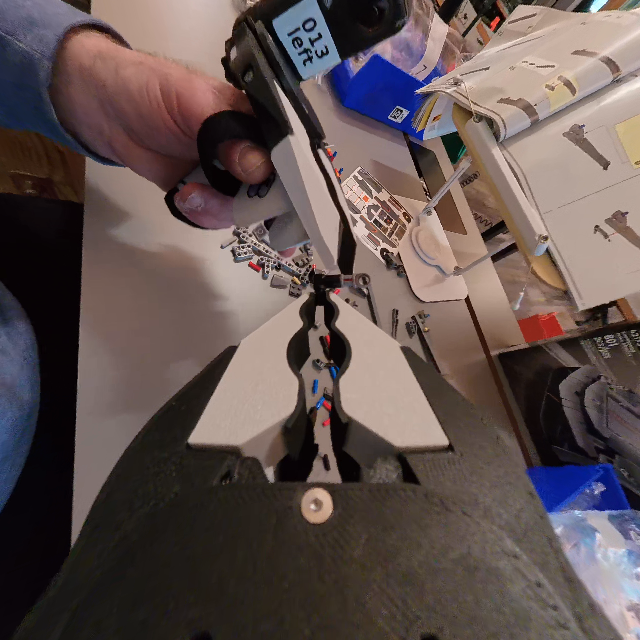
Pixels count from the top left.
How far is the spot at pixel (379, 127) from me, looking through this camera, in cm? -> ~60.4 cm.
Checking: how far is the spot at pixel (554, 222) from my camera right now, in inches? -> ~13.5 in.
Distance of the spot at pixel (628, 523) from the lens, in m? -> ~0.324 m.
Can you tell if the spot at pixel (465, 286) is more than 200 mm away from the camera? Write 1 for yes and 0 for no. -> 1
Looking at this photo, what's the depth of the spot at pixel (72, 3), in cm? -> ~115.1 cm.
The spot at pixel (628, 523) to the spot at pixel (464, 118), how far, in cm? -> ~56.8 cm.
